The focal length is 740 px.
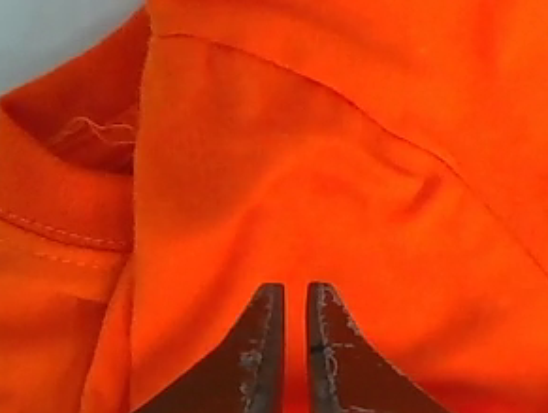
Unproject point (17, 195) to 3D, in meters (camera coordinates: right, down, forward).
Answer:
(-0.060, -0.003, 0.174)

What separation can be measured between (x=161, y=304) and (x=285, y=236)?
0.112ft

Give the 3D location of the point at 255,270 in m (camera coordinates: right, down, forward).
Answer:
(-0.004, 0.016, 0.180)

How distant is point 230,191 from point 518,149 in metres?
0.08

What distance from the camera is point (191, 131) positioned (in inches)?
6.17

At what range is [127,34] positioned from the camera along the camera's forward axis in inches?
6.93

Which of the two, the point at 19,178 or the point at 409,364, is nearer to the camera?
the point at 19,178

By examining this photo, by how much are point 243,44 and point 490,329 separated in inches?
4.08

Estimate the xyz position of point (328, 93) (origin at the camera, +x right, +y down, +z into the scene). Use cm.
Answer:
(1.3, -2.6, 16.7)

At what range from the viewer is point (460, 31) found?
18.1 cm

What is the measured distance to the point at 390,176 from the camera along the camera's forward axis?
18.1cm

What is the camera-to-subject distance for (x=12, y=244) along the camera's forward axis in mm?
177

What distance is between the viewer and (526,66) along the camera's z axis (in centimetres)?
18.7

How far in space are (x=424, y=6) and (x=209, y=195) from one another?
0.225 ft

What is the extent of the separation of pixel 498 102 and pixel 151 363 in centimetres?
11.0

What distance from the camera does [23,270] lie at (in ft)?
0.59

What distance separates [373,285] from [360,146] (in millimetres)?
39

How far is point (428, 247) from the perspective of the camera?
19.0 cm

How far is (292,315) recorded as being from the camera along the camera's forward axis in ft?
0.60

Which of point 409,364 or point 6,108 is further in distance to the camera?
point 409,364
